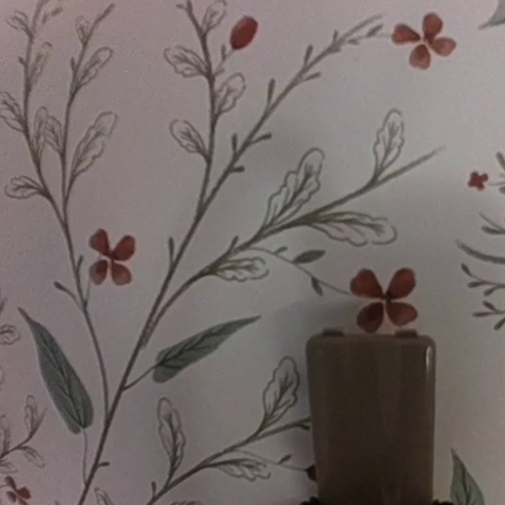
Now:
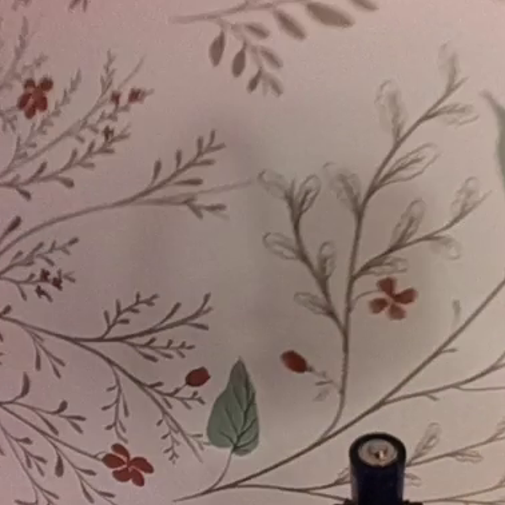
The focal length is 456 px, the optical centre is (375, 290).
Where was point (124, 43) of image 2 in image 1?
out of view
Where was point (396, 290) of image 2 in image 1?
[17, 486]
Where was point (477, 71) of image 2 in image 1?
[12, 287]
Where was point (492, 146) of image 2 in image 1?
[36, 363]
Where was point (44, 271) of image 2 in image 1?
out of view
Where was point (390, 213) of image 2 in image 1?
out of view
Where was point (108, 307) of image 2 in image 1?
out of view
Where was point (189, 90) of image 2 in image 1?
out of view
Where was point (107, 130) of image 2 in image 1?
out of view
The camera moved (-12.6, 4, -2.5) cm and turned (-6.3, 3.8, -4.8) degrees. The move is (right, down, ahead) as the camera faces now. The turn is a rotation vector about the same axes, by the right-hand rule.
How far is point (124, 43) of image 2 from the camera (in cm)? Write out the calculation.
Same point in image 1: out of view, so can't triangulate
Depth by eye: about 10.4 cm
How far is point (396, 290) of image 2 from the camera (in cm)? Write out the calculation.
Same point in image 1: (17, 486)
Lens distortion: too large to triangulate
Depth by eye: about 12.4 cm
